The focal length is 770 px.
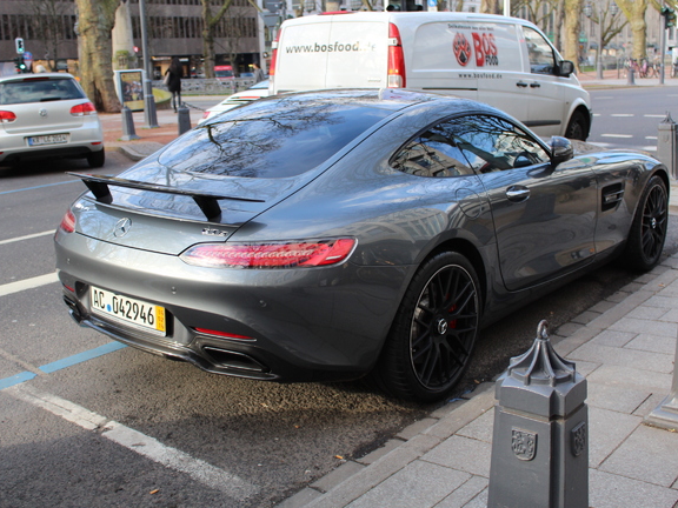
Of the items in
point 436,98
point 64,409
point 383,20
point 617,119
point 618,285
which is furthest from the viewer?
point 617,119

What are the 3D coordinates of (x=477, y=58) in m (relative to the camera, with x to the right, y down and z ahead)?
(1.82, -2.58, 10.19)

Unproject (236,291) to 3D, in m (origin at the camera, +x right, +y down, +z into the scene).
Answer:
(-0.42, 0.15, 3.12)

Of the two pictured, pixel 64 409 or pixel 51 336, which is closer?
pixel 64 409

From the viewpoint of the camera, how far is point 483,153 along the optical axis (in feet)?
14.3

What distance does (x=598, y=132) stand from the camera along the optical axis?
16.9 m

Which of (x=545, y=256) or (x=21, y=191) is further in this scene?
(x=21, y=191)

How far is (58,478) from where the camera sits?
309cm

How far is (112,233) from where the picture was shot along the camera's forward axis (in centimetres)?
356

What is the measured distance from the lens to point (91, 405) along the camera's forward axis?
149 inches

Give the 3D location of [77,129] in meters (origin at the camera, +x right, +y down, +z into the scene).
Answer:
(-4.22, -2.00, 12.40)

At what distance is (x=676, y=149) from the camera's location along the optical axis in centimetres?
997

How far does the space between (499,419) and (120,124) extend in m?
20.8

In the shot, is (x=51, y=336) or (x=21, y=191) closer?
(x=51, y=336)

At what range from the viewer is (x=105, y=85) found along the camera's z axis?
2582 cm

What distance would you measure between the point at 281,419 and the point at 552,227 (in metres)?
2.05

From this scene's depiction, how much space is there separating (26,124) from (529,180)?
9848 millimetres

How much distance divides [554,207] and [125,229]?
2.53 metres

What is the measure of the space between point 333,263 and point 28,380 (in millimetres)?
1967

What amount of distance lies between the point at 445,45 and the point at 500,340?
234 inches

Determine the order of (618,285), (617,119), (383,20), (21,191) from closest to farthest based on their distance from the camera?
(618,285) → (383,20) → (21,191) → (617,119)

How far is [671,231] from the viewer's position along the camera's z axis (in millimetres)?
7639

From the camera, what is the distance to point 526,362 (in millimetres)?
2115
